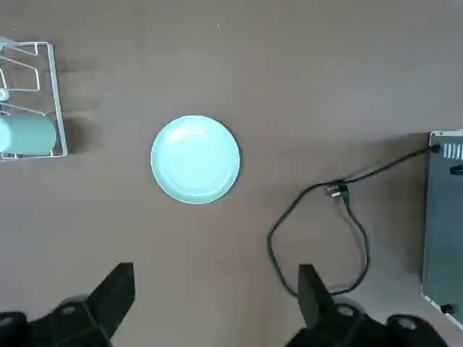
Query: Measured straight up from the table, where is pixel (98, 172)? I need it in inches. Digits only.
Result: 0
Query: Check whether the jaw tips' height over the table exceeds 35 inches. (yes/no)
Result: no
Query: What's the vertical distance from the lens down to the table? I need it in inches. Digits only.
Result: 24
